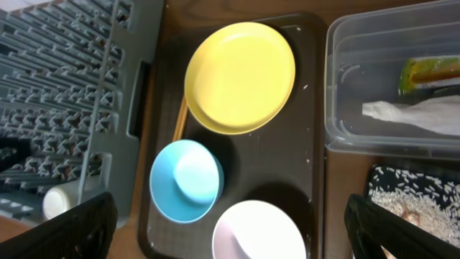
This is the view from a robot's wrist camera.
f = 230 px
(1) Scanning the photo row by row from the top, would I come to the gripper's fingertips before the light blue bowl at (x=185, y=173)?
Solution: no
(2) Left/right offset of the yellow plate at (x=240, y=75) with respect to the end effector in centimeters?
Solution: 1.8 centimeters to the right
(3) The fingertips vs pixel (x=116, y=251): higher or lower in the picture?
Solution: higher
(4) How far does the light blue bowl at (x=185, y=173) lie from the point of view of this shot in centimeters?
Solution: 39.2 centimeters
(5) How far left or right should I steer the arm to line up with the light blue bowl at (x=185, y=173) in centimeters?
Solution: 7.2 centimeters to the left
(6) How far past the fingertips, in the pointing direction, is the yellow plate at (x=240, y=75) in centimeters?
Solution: 31.3 centimeters
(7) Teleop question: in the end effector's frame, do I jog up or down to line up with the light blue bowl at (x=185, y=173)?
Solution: down
